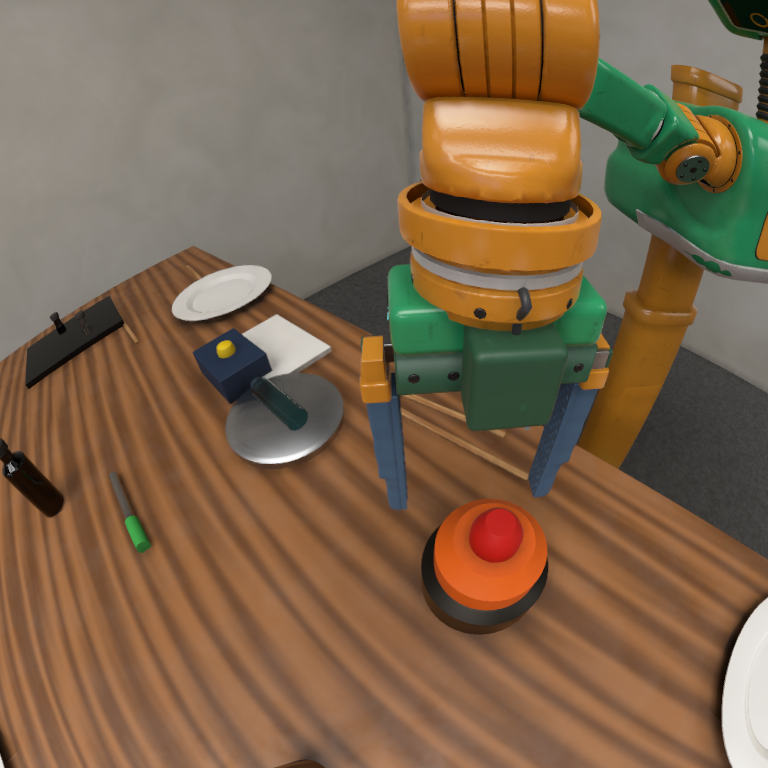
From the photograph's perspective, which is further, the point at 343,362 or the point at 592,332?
the point at 343,362

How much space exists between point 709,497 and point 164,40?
2.937m

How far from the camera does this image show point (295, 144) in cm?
181.7

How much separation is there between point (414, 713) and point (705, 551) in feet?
1.245

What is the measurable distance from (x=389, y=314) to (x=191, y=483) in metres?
0.473

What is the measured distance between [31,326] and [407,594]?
74.12 inches

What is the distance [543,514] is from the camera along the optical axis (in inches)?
16.32

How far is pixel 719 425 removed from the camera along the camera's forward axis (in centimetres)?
133.0

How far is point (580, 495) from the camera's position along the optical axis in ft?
1.394

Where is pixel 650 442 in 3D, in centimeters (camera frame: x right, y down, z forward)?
(108.5, 23.8, 133.5)

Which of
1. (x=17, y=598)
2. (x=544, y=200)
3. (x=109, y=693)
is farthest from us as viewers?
(x=17, y=598)

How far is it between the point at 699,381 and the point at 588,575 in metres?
1.835

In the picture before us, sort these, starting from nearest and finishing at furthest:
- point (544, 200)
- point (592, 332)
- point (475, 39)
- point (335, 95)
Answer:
1. point (475, 39)
2. point (544, 200)
3. point (592, 332)
4. point (335, 95)

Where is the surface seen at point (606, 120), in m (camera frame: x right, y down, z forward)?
(0.183, -0.217, 0.236)

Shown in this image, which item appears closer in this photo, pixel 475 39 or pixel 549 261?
pixel 475 39

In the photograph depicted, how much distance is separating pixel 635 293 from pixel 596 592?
0.536 meters

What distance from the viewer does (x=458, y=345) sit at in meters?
0.137

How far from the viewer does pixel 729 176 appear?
262mm

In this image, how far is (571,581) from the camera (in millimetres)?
349

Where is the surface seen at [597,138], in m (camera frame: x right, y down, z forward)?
(1.072, -1.233, 1.502)

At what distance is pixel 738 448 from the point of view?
1.222 m

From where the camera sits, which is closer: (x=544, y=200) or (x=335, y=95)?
(x=544, y=200)

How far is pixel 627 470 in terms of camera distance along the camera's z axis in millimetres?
1261
